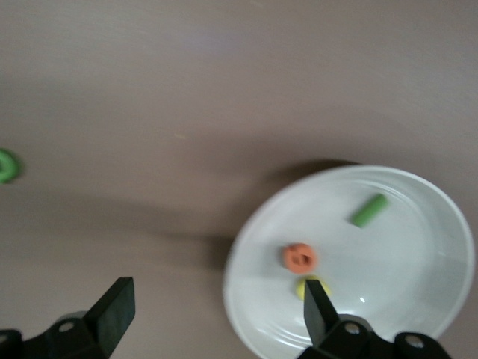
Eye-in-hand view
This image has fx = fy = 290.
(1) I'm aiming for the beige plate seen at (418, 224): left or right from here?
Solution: right
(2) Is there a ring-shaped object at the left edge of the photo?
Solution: Yes, a green ring-shaped object is partly visible at the left edge.
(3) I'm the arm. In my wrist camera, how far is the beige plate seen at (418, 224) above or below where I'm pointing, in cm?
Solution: 1.5 cm up
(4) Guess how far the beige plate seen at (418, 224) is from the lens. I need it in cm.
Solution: approximately 23.6 cm
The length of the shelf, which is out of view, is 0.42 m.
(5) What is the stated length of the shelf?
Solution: The stated length of the shelf is 0.42 m.
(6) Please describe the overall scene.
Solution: A white dish holding a few small, colourful pieces rests on a plain, greyish-beige surface. Two black gripper fingers extend into view from the bottom, and a green ring-shaped piece is partly visible at the left edge.
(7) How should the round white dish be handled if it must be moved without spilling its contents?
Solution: It should be kept level and moved slowly, with a secure grip on its rim.
